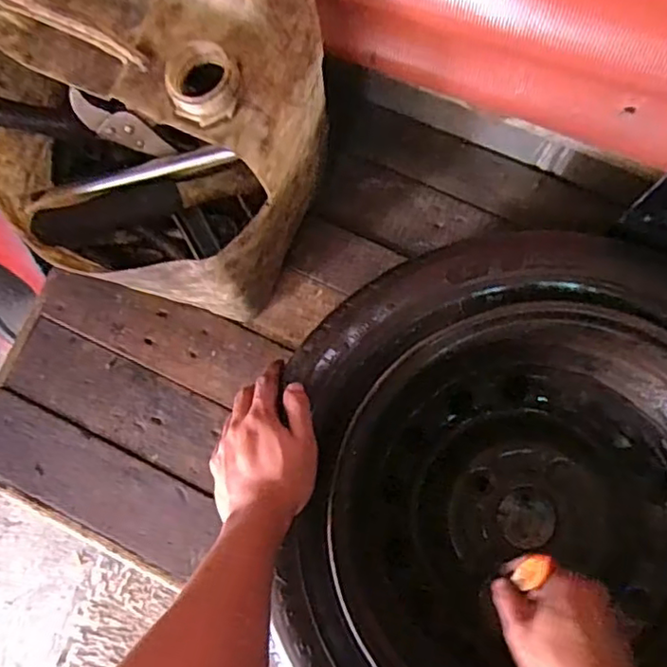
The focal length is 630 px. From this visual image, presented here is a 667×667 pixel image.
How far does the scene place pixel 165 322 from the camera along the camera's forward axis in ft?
2.476

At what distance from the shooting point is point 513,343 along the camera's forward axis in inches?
25.50

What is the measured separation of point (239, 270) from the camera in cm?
61.2

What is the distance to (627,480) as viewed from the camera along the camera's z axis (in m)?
0.659

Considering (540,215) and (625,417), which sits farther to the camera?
(540,215)

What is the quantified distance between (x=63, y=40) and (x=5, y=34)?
0.142 ft

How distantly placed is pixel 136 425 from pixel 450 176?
1.586ft

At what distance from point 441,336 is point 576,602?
240 mm

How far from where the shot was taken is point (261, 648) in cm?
37.6

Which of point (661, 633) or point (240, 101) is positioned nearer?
point (240, 101)

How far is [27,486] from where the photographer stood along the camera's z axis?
2.309 feet

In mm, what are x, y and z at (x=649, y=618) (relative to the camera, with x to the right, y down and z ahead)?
(306, 277, 590)

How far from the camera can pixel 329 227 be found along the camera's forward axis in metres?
0.754

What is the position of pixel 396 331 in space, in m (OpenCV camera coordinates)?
(0.057, -0.001, 0.575)

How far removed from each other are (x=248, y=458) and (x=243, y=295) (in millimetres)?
195

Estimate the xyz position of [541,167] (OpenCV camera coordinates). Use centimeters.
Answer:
(25.0, -19.7, 77.6)

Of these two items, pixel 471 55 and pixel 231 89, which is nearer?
pixel 231 89

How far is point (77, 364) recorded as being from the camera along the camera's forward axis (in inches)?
29.29

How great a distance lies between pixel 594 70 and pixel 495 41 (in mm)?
88

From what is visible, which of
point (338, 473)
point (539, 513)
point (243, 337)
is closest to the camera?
point (338, 473)

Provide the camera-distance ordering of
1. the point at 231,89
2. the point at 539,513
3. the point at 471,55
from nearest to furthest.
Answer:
the point at 231,89 < the point at 471,55 < the point at 539,513

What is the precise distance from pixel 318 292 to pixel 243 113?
0.293 m

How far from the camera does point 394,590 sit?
1.895 ft
